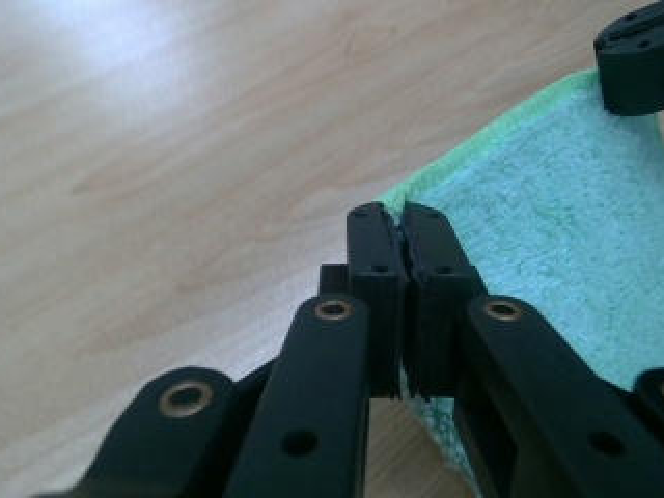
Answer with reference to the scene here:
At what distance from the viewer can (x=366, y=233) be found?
0.315 ft

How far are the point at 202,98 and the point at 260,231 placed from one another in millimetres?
68

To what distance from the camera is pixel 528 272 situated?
0.424 feet

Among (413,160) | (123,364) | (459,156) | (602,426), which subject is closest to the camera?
(602,426)

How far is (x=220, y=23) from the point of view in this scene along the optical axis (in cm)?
20.9

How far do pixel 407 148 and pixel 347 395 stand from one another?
0.453ft

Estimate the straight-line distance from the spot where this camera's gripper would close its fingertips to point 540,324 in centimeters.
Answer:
4.6

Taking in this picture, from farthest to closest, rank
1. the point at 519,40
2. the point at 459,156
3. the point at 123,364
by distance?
the point at 519,40 → the point at 123,364 → the point at 459,156

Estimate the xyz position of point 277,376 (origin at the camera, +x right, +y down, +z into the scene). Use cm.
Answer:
(-0.7, 1.7, 6.1)

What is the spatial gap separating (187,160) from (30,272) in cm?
6.3

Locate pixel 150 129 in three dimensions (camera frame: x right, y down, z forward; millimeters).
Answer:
(-70, -46, 179)

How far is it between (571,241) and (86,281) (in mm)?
153

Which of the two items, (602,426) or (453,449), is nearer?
(602,426)

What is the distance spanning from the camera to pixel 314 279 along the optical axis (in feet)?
0.495

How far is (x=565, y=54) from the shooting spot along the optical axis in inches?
8.27

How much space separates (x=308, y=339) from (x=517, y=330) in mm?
32

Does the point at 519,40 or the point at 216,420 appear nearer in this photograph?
the point at 216,420

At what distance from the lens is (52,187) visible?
0.540 ft

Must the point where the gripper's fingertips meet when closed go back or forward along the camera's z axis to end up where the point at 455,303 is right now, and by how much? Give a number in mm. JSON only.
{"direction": "back", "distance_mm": 31}

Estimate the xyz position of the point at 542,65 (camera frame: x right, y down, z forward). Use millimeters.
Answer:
(100, -87, 206)

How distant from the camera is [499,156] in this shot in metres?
0.118

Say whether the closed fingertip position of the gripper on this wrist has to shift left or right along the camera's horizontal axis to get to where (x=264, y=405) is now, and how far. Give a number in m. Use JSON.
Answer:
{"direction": "left", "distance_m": 0.026}

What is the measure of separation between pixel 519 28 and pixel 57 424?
0.249 metres

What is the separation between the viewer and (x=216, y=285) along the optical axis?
0.489 feet

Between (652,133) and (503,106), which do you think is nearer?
(652,133)

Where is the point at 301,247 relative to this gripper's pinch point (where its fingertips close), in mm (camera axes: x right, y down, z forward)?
(-28, -2, 46)

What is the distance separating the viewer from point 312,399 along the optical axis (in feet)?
0.186
